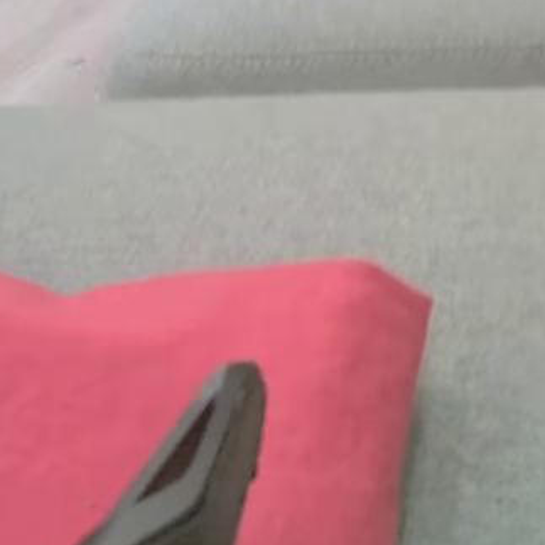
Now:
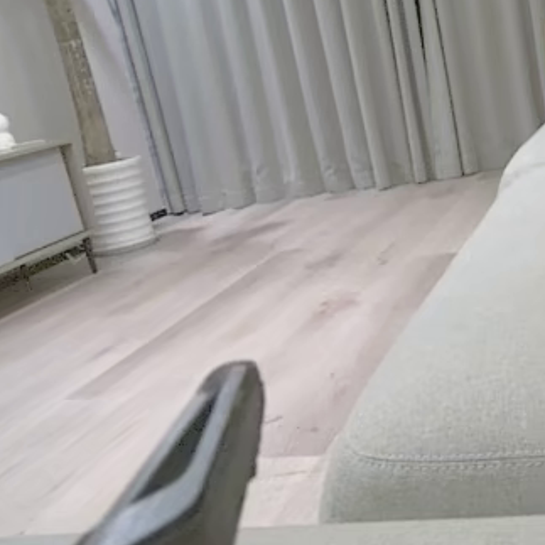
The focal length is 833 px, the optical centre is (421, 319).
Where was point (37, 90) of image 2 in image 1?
out of view
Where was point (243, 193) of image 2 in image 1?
out of view
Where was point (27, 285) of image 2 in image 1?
out of view
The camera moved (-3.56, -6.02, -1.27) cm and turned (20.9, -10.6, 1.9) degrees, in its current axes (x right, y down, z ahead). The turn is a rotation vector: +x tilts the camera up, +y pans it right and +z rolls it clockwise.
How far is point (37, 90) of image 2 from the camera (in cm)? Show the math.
In image 1: out of view, so can't triangulate
Depth ≈ 330.2 cm
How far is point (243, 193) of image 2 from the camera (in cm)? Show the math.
In image 1: out of view, so can't triangulate
Depth ≈ 396.2 cm
